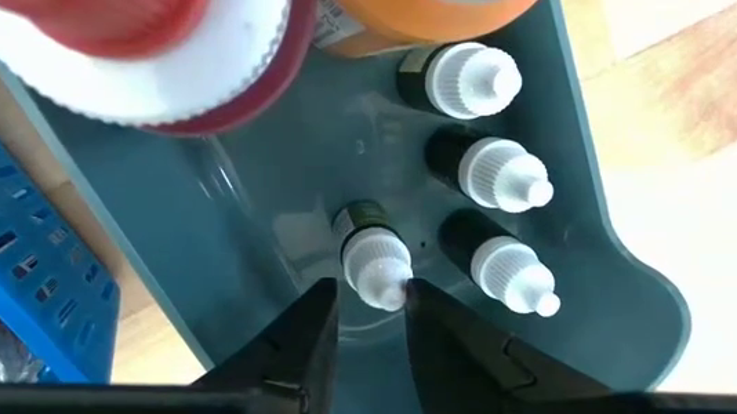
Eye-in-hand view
To reach the grey tray at pixel <580, 291> from the image centre, should the gripper move towards or away from the image's left edge? -> away from
If the small dark bottle at pixel <363, 227> slid steadily rightward across the picture while the red-lidded jar at pixel <145, 36> stayed put, would their side-to-side gap shrink at first? -> no
If the left and right halves of the photo were swapped, would the part of the grey tray at pixel <580, 291> end up in the left half? -> yes
Which way should a wrist camera swing, left or right, to re-center its view from the red-lidded jar at pixel <145, 36> to the orange bottle at pixel <420, 0>? -> right
Which fits the blank to make this true, closer to or farther from: 'the orange bottle at pixel <420, 0> is ___ the camera than the small dark bottle at pixel <363, 227>'? -> closer to
